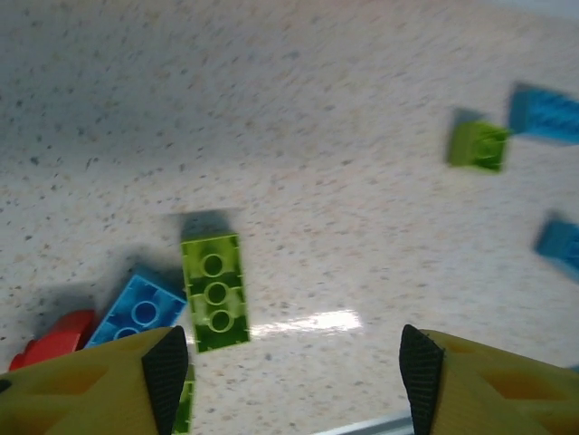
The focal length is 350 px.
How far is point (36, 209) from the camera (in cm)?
18.2
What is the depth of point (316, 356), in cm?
24.1
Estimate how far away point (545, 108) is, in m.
0.259
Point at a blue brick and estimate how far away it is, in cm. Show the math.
Pixel: (541, 113)
Edges: (542, 137), (551, 91)
Span in pixels = √((551 - 542)² + (137 - 91)²) = 47 px
Physical span ≈ 3.4 cm
Distance from the camera = focal length · physical span / span in pixels = 350 · 3.4 / 47 = 25.3 cm
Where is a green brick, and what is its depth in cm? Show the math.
Pixel: (212, 260)
Edges: (208, 239), (222, 347)
Span in pixels = √((222 - 208)² + (347 - 239)²) = 109 px
Physical span ≈ 6.2 cm
Distance from the camera = focal length · physical span / span in pixels = 350 · 6.2 / 109 = 19.9 cm
